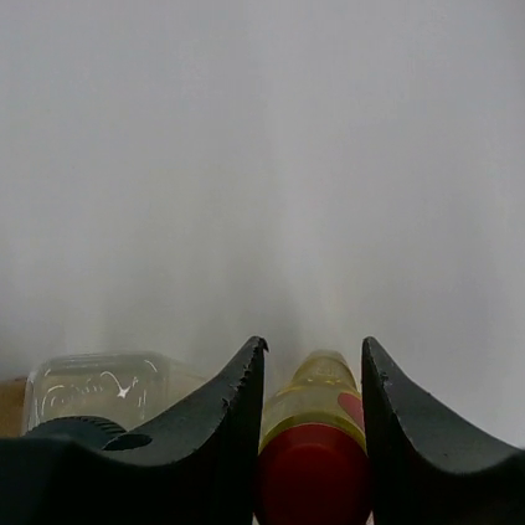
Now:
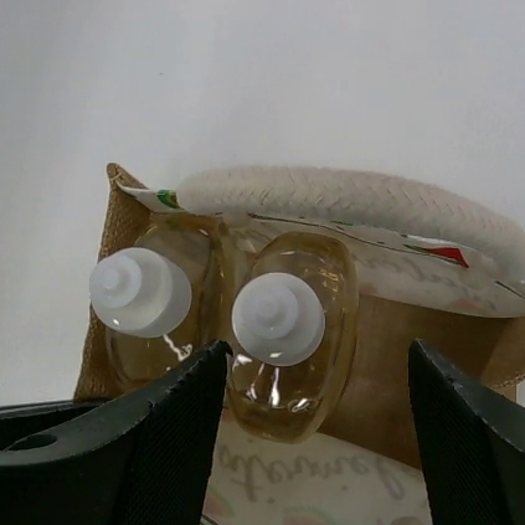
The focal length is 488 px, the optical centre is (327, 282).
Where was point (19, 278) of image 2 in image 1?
out of view
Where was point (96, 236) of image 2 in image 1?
out of view
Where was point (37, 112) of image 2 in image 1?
out of view
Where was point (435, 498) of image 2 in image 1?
on the gripper
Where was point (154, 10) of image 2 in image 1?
out of view
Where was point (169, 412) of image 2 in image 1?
on the gripper
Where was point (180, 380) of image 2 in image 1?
on the gripper
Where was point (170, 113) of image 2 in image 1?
out of view
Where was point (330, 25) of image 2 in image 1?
out of view
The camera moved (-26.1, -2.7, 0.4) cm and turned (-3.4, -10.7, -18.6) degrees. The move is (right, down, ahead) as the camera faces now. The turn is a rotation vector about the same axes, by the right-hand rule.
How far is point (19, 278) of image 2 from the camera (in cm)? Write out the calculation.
In image 1: out of view, so can't triangulate
Depth by eye ≈ 36.9 cm
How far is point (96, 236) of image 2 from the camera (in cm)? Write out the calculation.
In image 1: out of view, so can't triangulate
Depth by eye ≈ 37.3 cm
